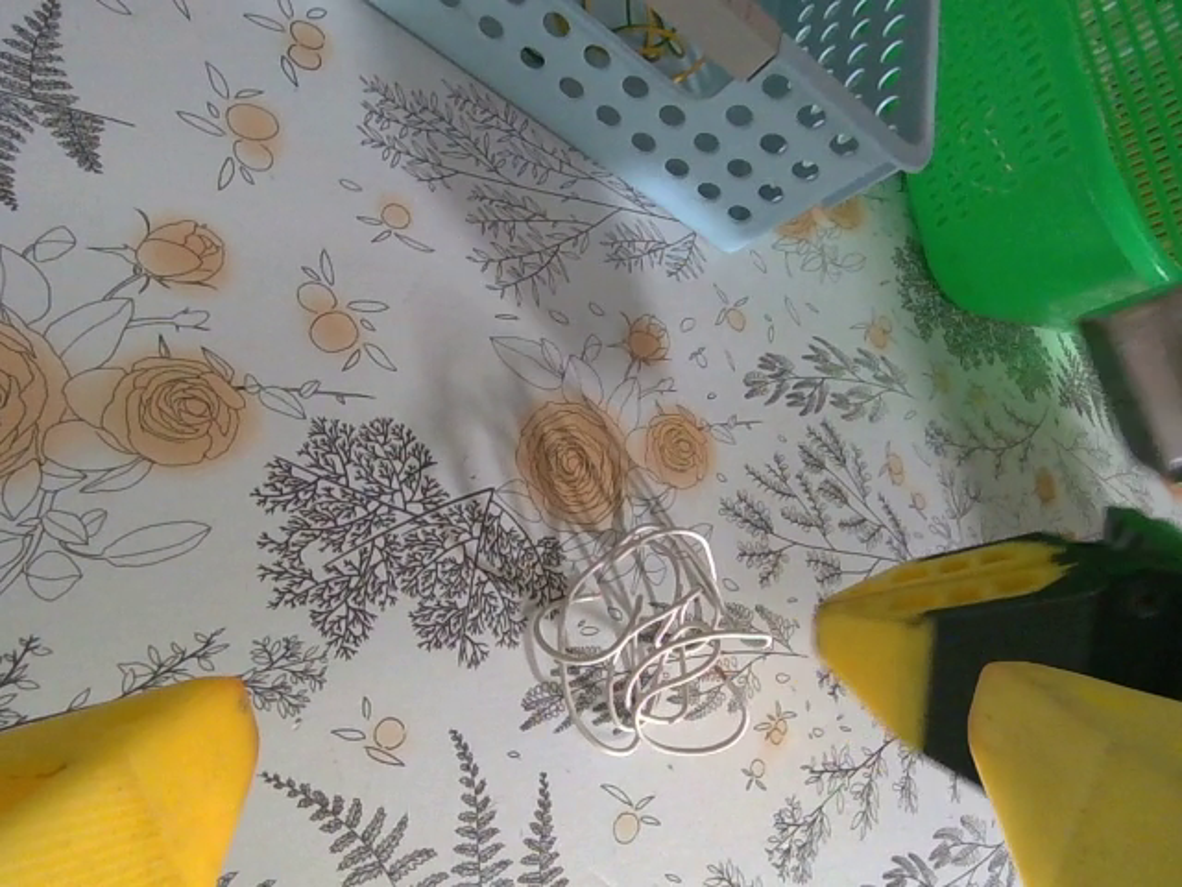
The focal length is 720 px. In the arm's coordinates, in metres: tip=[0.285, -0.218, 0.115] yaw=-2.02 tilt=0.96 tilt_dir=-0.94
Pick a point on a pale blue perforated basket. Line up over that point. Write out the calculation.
Pale blue perforated basket: pixel (735, 156)
Spot straight below the gripper: (379, 710)
Error right in the picture ≈ 0.085 m
Error up in the picture ≈ 0.169 m
Picture right, in the arm's axes = (cos(yaw), sin(yaw)) = (cos(-2.02), sin(-2.02)) = (-0.434, -0.901)
Picture up, in the arm's axes = (-sin(yaw), cos(yaw)) = (0.901, -0.434)
Move = error right × picture right + error up × picture up = 0.085 × (-0.434, -0.901) + 0.169 × (0.901, -0.434) = (0.115, -0.150) m
New position = tip + move = (0.285, -0.218) + (0.115, -0.150) = (0.400, -0.368) m
Length of the move = √(0.115² + (-0.150)²) = 0.189 m
Lined up already (within 0.02 m)? 0.189 ≥ 0.02, so no
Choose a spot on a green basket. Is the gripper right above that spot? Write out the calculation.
Green basket: pixel (1048, 194)
Spot straight below the gripper: (379, 710)
Error right in the picture ≈ 0.232 m
Error up in the picture ≈ 0.196 m
Picture right, in the arm's axes = (cos(yaw), sin(yaw)) = (cos(-2.02), sin(-2.02)) = (-0.434, -0.901)
Picture up, in the arm's axes = (-sin(yaw), cos(yaw)) = (0.901, -0.434)
Move = error right × picture right + error up × picture up = 0.232 × (-0.434, -0.901) + 0.196 × (0.901, -0.434) = (0.076, -0.294) m
New position = tip + move = (0.285, -0.218) + (0.076, -0.294) = (0.361, -0.512) m
Length of the move = √(0.076² + (-0.294)²) = 0.304 m
Lined up (within 0.02 m)? 0.304 ≥ 0.02, so no
